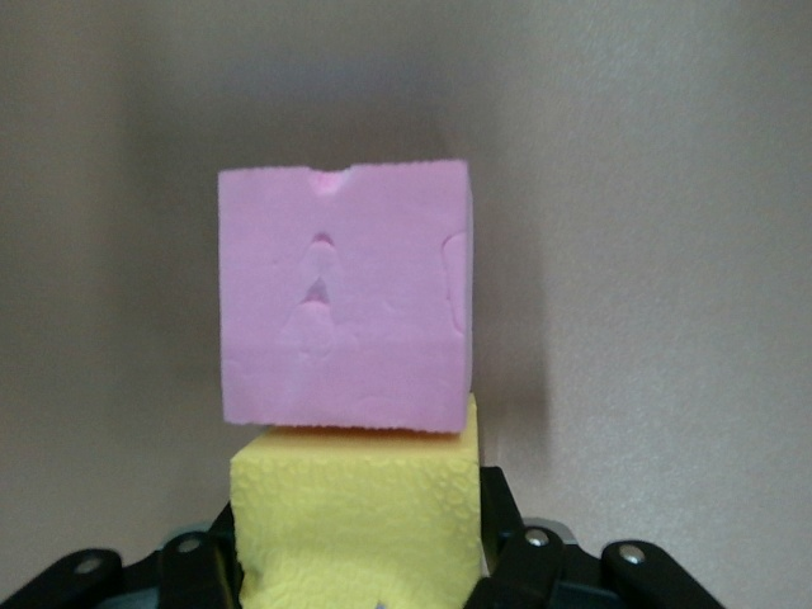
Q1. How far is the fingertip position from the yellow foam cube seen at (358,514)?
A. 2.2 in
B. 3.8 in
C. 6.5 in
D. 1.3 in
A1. A.

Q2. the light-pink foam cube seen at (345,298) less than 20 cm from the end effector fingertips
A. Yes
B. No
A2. A.

